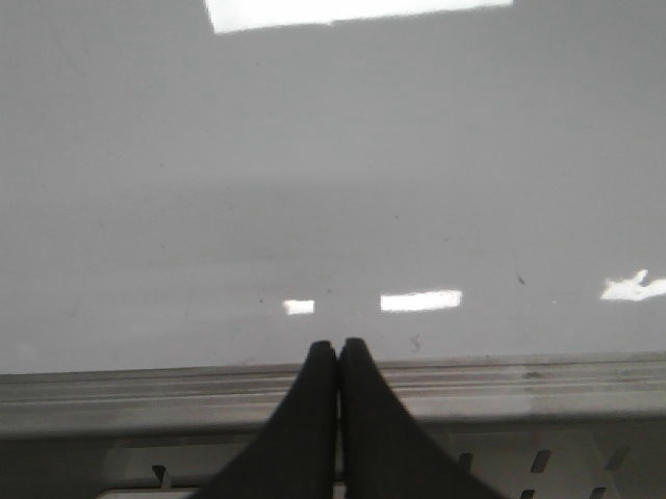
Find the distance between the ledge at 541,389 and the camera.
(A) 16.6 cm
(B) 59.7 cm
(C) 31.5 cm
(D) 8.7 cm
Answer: A
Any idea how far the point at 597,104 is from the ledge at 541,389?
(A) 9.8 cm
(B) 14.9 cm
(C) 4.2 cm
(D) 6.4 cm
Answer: A
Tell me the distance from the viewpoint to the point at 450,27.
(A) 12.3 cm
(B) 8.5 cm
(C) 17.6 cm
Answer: C
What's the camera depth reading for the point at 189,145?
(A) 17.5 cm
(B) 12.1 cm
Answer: A
